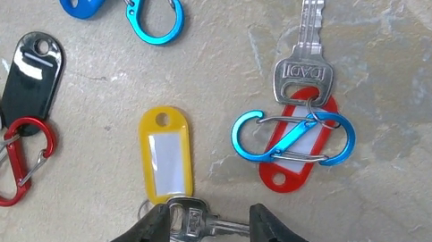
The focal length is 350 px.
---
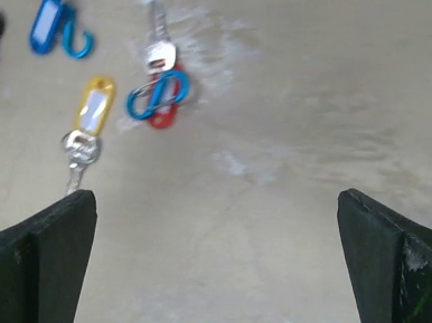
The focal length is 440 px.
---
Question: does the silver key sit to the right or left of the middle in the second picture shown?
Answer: left

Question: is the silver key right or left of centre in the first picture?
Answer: right

